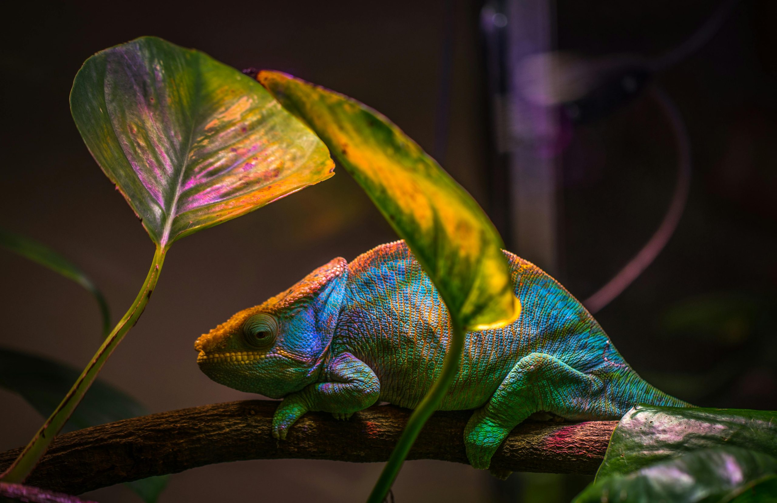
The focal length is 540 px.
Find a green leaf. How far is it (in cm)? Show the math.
Pixel: (189, 137)
Endpoints: (75, 88), (324, 179)
Size in the image = √((324 - 75)² + (179 - 88)²) = 265 px
Real size ≈ 10.5 cm
Depth = focal length × real size / size in the image = 540 × 10.5 / 265 = 21.4 cm
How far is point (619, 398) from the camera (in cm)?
26.9
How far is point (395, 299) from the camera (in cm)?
26.9
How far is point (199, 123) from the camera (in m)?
0.22
